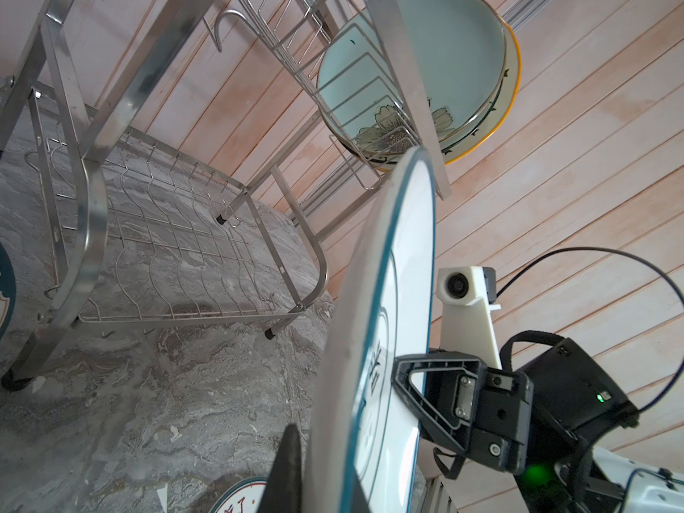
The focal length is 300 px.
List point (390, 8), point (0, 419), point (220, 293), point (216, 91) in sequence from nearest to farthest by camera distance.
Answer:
point (390, 8), point (0, 419), point (220, 293), point (216, 91)

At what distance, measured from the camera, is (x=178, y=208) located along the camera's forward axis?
0.46 m

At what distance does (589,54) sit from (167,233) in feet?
2.97

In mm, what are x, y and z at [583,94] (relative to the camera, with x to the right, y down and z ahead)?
(509, -322, 698)

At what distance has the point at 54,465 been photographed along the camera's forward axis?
18.9 centimetres

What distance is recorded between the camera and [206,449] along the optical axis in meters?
0.28

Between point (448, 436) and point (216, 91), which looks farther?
point (216, 91)

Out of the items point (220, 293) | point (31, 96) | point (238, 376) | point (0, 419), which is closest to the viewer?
point (0, 419)

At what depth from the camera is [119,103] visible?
162 mm

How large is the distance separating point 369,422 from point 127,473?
0.674 feet

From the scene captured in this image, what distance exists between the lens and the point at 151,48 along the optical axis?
0.498 feet

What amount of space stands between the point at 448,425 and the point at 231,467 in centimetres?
22.5

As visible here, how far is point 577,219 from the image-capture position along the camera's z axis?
67.2 cm

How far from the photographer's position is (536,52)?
73.9cm

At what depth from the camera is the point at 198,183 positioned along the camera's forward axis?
55.3 cm

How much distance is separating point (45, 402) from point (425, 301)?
0.960 ft

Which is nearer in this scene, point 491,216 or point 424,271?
point 424,271

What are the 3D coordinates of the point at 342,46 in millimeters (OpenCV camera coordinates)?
(-2, -212, 332)

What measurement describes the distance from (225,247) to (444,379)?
15.94 inches

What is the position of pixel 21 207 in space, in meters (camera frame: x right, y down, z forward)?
(-0.313, -0.045, 0.267)

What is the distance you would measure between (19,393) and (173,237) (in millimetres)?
251

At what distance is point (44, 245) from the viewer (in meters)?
0.27

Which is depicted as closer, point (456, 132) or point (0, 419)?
point (0, 419)
